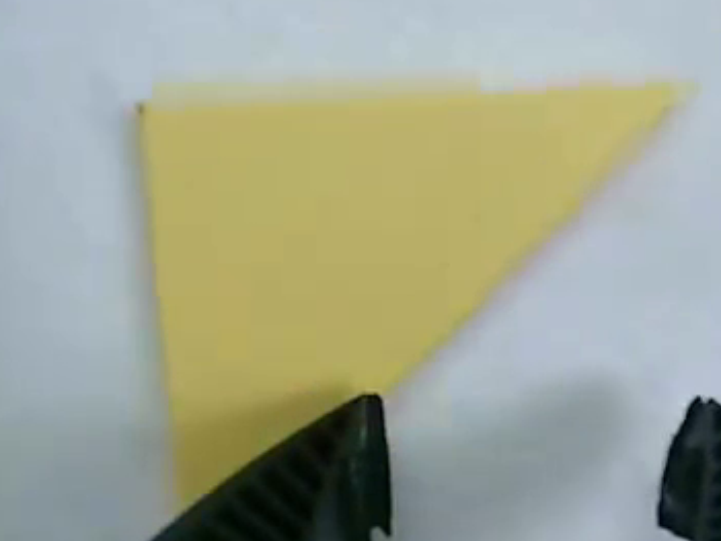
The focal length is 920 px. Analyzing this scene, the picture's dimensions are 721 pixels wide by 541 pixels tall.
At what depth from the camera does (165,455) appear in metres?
0.152

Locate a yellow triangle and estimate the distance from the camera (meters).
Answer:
(348, 237), 0.144 meters

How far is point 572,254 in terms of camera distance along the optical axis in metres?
0.143

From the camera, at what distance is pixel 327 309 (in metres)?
0.145

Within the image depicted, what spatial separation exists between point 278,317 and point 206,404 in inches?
0.72

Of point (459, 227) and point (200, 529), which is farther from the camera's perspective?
point (459, 227)

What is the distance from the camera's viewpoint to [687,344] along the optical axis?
0.469 feet

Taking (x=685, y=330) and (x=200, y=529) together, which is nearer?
(x=200, y=529)

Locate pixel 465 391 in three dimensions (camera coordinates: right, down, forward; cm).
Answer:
(1.7, 1.9, 14.7)

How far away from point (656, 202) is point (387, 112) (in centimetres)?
4.4

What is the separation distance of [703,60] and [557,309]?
44mm

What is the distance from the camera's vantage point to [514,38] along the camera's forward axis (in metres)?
0.140

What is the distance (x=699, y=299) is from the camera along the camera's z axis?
142mm

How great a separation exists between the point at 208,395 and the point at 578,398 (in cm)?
5.9

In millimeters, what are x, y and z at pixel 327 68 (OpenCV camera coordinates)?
(-5, -30, 143)

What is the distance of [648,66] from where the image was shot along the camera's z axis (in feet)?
0.454

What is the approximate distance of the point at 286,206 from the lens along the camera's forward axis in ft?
0.474
